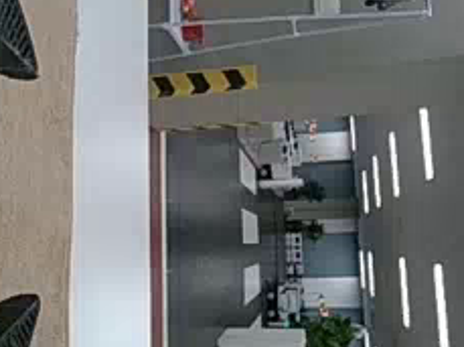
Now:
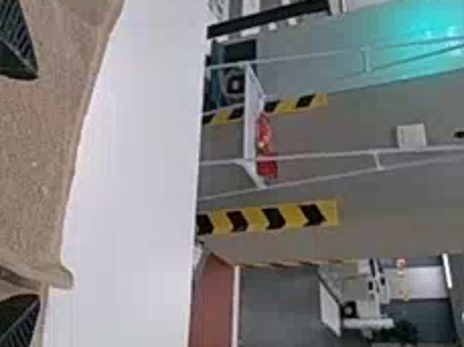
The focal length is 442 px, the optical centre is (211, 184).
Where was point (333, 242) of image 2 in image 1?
[253, 105]
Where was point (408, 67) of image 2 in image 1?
out of view
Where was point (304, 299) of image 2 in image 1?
[224, 163]
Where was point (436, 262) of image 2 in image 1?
[343, 127]
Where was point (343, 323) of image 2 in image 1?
[258, 184]
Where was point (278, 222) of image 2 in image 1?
[203, 86]
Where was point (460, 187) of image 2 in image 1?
[364, 53]
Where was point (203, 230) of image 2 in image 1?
hidden
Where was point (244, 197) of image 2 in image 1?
[170, 63]
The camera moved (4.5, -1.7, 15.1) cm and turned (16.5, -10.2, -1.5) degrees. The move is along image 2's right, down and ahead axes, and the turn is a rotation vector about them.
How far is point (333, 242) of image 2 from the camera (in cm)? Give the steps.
Match in image 1: (253, 105)
Lens distortion: small
With the camera's turn undone = (253, 105) rotated by (-16.5, 10.2, 1.5) degrees = (335, 235)
Shift in y = 235 - 242 = -7 px, too small to triangulate
Estimated depth ≈ 234.5 cm
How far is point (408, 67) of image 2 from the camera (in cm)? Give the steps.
Match in image 1: out of view, so can't triangulate
Estimated depth ≈ 218.5 cm
